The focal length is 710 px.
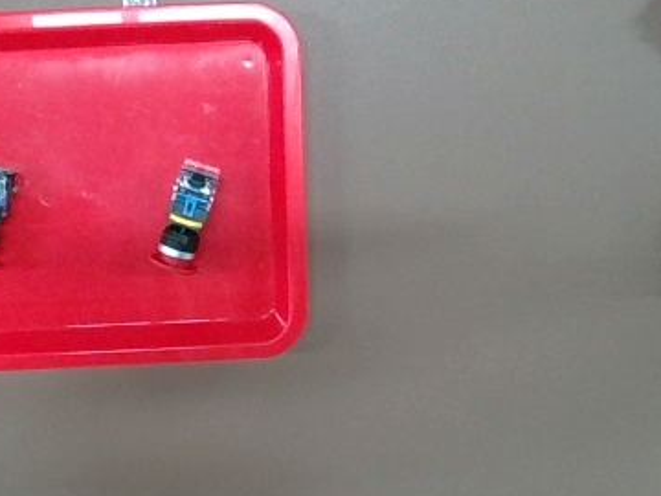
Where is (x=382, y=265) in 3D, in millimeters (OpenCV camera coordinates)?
(40, 15, 581)

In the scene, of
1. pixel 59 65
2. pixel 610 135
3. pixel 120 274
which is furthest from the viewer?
pixel 610 135

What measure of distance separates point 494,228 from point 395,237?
8.0cm

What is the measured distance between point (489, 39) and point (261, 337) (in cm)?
28.3

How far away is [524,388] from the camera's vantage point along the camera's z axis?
0.622 meters

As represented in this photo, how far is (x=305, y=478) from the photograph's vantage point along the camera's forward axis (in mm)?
611

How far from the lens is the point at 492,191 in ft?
1.913

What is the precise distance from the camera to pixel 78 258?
0.543 metres

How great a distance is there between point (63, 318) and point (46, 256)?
0.053 meters

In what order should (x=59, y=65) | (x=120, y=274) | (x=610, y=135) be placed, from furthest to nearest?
(x=610, y=135) → (x=120, y=274) → (x=59, y=65)

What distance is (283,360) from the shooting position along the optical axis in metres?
0.586

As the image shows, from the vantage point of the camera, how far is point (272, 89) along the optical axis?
0.533 meters

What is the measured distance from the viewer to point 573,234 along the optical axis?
0.600 metres

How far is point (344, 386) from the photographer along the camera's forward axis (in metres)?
0.598

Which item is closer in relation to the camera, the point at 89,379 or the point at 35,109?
the point at 35,109

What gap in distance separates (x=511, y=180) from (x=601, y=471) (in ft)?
0.908

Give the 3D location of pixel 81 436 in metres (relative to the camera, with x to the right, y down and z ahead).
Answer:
(-0.210, 0.159, 0.574)

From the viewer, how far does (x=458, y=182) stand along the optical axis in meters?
0.577

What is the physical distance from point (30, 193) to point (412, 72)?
30.5cm

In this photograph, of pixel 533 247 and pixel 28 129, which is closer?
pixel 28 129

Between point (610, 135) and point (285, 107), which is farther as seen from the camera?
point (610, 135)

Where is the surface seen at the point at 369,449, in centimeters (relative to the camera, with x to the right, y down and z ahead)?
(3.3, 17.4, 61.4)

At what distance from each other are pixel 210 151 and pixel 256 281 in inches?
4.31
